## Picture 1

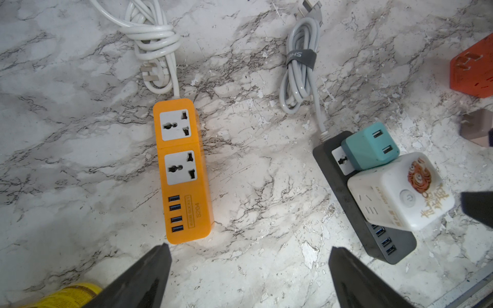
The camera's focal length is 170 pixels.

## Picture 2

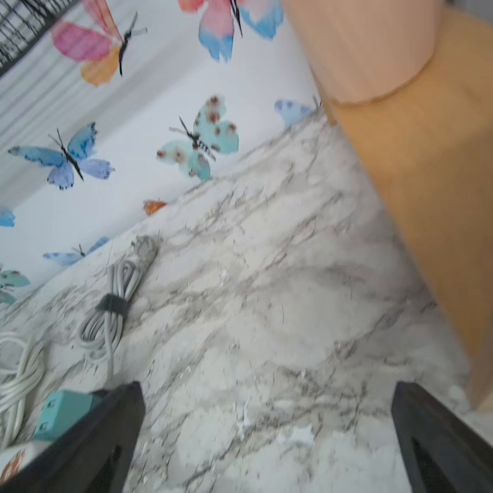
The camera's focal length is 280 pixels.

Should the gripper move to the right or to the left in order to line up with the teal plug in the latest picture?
left
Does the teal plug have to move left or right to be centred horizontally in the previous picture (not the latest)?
left
